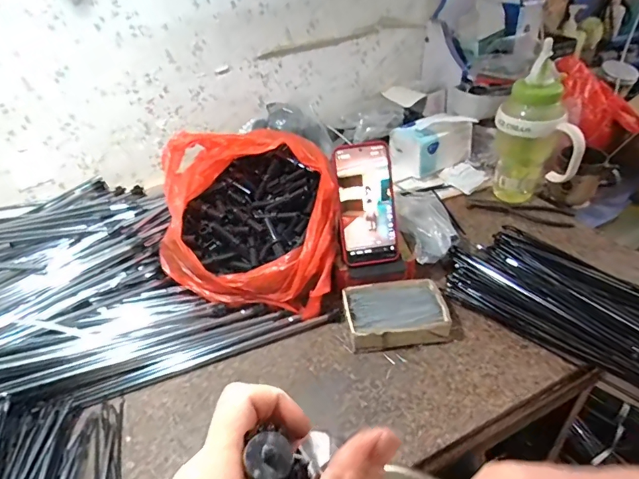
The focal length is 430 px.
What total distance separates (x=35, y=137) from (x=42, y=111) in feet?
0.161

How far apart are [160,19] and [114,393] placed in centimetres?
58.1

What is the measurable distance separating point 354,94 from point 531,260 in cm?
53.5

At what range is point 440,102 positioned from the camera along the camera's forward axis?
0.932 meters

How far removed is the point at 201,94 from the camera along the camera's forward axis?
802mm

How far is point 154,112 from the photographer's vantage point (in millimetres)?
780

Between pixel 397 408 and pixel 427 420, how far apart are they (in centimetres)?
3.4

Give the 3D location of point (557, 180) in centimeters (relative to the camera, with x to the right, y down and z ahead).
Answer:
(40.4, -10.1, 72.3)

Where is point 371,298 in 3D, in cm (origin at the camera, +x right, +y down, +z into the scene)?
(7.1, 8.1, 58.3)

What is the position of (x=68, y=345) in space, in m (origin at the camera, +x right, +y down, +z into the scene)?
(-0.322, 0.136, 0.545)

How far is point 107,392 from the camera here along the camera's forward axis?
20.57 inches

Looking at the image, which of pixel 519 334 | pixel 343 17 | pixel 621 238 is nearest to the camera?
pixel 519 334

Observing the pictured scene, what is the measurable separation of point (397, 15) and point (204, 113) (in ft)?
1.492

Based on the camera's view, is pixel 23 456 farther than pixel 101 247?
No

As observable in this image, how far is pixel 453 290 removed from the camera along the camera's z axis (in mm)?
616

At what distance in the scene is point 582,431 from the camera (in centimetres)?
111.4

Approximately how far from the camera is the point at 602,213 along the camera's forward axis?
859 millimetres

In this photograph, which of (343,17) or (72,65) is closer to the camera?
(72,65)

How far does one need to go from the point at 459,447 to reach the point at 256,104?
2.299 feet

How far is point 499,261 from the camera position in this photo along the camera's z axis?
25.10 inches

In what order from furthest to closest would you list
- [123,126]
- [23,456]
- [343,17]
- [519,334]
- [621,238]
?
1. [621,238]
2. [343,17]
3. [123,126]
4. [519,334]
5. [23,456]

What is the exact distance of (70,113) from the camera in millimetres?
718

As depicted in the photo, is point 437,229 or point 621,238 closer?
point 437,229
